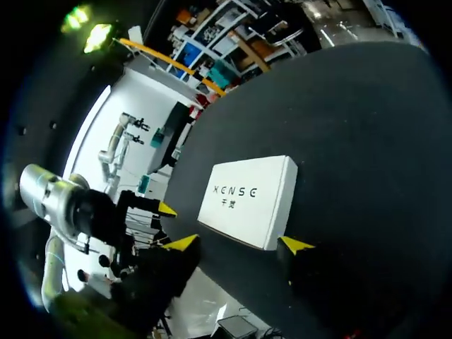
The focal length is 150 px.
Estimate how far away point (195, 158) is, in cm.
60.8
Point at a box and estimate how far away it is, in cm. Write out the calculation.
Pixel: (248, 198)
Edges: (236, 240), (259, 158)
Apparent span = √((259 - 236)² + (240 - 158)²) = 85 px
Physical span ≈ 14.5 cm
Distance = focal length × physical span / apparent span = 150 × 14.5 / 85 = 25.6 cm
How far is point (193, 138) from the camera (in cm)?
74.8
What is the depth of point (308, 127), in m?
0.246
